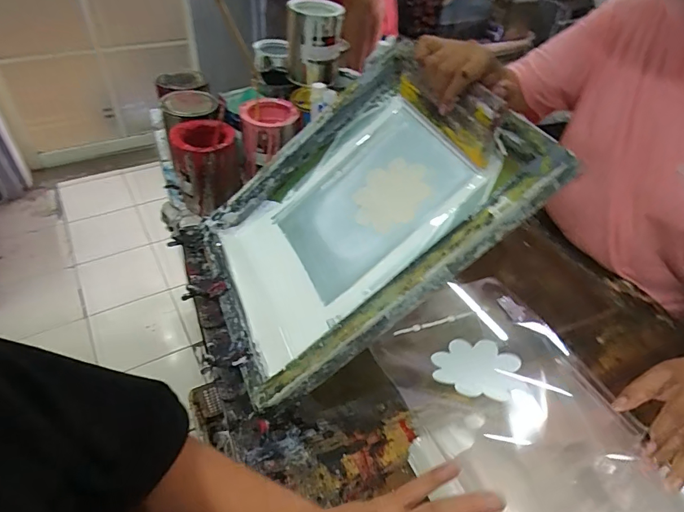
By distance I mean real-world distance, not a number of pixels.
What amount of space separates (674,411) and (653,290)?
470 millimetres

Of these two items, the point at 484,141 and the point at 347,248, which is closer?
the point at 484,141

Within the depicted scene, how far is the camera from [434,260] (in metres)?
0.469

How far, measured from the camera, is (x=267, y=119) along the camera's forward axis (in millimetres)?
872

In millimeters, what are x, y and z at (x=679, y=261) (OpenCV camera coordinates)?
(598, 10, 758)

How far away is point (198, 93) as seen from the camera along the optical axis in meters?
0.905

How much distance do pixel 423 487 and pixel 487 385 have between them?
0.211 m

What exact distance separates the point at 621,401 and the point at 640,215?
1.346 feet

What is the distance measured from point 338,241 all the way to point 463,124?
224 mm

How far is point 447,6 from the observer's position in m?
2.530

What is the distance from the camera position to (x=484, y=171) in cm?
52.9

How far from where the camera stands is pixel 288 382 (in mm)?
501

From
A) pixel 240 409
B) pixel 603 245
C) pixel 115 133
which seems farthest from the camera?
pixel 115 133

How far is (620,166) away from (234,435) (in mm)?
758

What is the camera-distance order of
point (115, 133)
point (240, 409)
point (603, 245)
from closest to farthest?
point (240, 409) → point (603, 245) → point (115, 133)

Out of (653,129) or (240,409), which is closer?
(240,409)

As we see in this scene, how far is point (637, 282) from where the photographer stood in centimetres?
80.4

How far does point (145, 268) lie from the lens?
1.804m

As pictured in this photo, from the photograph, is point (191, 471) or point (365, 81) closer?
point (191, 471)

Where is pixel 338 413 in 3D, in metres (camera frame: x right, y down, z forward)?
(-0.005, 0.207, 0.562)

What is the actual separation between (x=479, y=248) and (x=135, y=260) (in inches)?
67.13

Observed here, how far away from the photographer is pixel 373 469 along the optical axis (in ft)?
1.703

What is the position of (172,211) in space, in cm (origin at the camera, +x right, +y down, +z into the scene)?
(-33.5, -8.9, 84.4)
